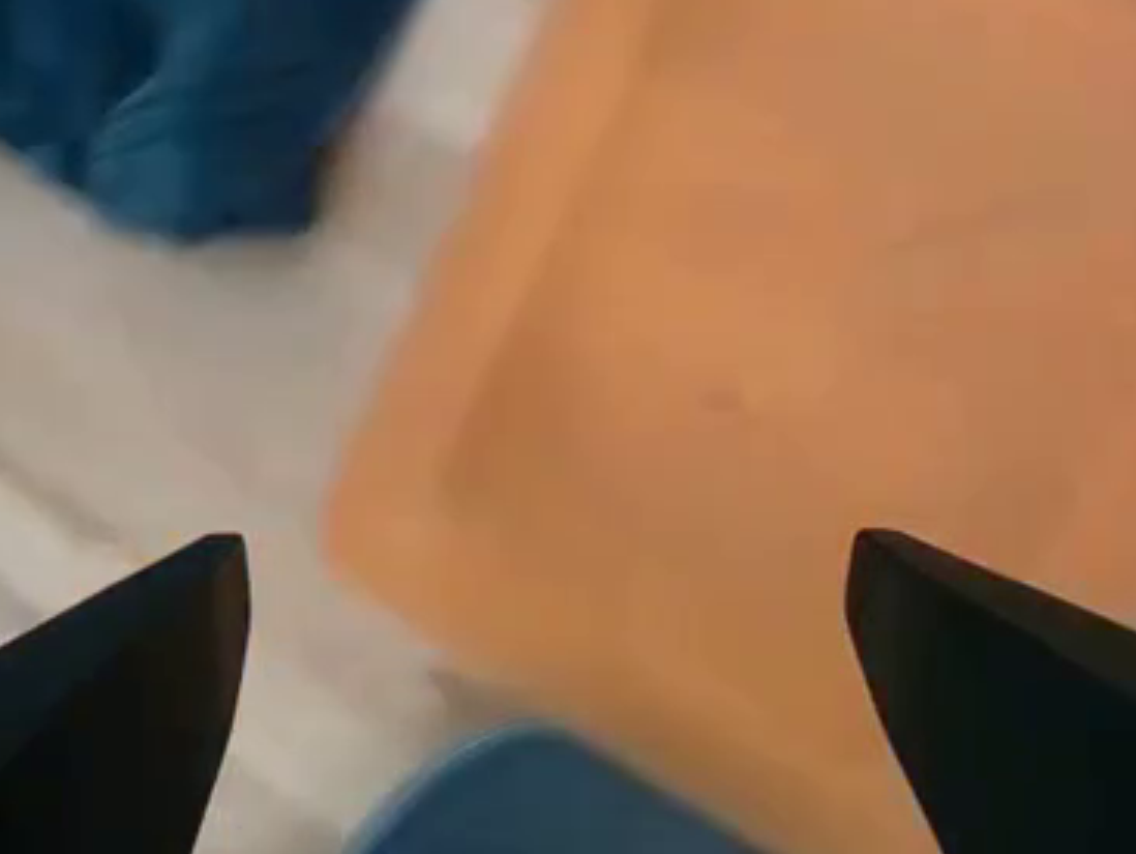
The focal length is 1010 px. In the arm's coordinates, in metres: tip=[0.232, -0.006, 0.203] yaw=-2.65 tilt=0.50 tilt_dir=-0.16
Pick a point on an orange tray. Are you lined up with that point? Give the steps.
Orange tray: pixel (848, 240)
Spot straight below the gripper: (760, 425)
Offset right in the image ≈ 0.023 m
Offset up in the image ≈ 0.054 m
Image right, in the arm's axes = (cos(yaw), sin(yaw)) = (cos(-2.65), sin(-2.65)) = (-0.882, -0.472)
Image up, in the arm's axes = (-sin(yaw), cos(yaw)) = (0.472, -0.882)
Move = offset right × image right + offset up × image up = 0.023 × (-0.882, -0.472) + 0.054 × (0.472, -0.882) = (0.005, -0.058) m
New position = tip + move = (0.232, -0.006) + (0.005, -0.058) = (0.237, -0.064) m
Length of the move = √(0.005² + (-0.058)²) = 0.058 m
Lined up (within 0.02 m)? 0.058 ≥ 0.02, so no
